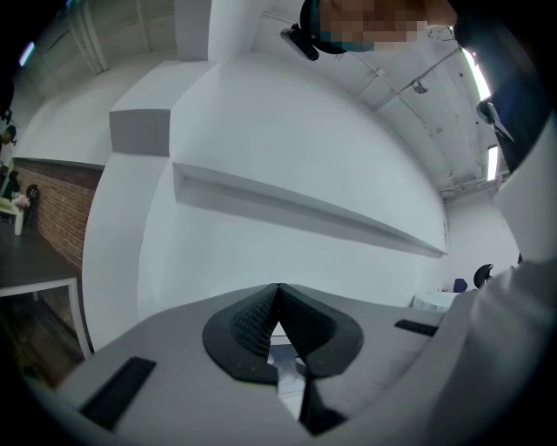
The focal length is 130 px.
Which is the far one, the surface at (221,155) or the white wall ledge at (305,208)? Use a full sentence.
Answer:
Of the surface at (221,155) and the white wall ledge at (305,208), the one with the larger depth is the white wall ledge at (305,208).
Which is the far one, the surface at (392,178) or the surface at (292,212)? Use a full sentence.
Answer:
Of the surface at (392,178) and the surface at (292,212), the one with the larger depth is the surface at (392,178).
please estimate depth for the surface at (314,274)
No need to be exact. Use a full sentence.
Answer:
Measured from the camera, the surface at (314,274) is 751 millimetres away.
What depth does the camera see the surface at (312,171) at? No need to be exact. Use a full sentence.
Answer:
The depth of the surface at (312,171) is 671 millimetres.
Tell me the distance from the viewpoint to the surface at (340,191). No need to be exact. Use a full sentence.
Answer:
The camera's distance to the surface at (340,191) comes out to 713 millimetres.
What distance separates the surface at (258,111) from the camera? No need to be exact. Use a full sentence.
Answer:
The camera is separated from the surface at (258,111) by 633 millimetres.
